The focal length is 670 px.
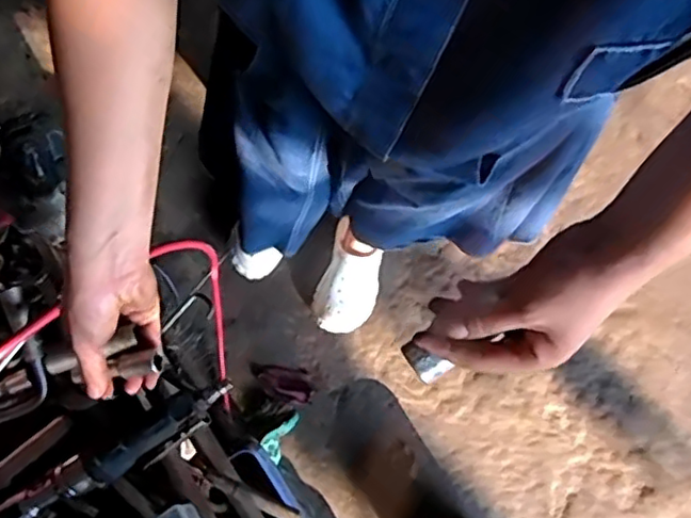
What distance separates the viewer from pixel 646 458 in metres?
1.398

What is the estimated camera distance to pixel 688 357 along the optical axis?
4.928 ft

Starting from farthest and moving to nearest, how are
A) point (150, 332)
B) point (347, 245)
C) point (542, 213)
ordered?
point (347, 245), point (542, 213), point (150, 332)

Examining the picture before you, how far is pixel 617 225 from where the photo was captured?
1.431 ft

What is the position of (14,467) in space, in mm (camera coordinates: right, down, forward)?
(-331, 208, 645)

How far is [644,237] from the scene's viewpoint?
1.386ft

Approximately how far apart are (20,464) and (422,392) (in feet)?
2.969

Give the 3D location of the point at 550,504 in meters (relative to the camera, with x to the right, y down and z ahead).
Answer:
(0.387, 0.474, 1.383)

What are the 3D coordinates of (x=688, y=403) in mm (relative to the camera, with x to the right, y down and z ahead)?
(682, 289, 1471)

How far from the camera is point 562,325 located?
0.438 meters

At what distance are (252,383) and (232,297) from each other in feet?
0.583

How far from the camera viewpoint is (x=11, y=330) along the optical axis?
66.4cm

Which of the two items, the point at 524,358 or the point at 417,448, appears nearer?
the point at 524,358

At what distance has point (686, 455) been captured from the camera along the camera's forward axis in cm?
143.3

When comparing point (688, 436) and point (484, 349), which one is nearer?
point (484, 349)

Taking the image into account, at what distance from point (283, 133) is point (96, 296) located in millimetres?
299

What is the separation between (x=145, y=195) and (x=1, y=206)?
0.253m

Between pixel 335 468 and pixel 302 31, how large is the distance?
3.843 feet

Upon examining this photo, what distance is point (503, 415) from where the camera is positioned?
4.906ft

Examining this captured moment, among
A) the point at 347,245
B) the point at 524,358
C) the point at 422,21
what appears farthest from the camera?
the point at 347,245

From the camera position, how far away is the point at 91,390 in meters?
0.517

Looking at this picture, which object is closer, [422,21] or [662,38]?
[662,38]

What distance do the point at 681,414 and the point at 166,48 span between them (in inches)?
53.87
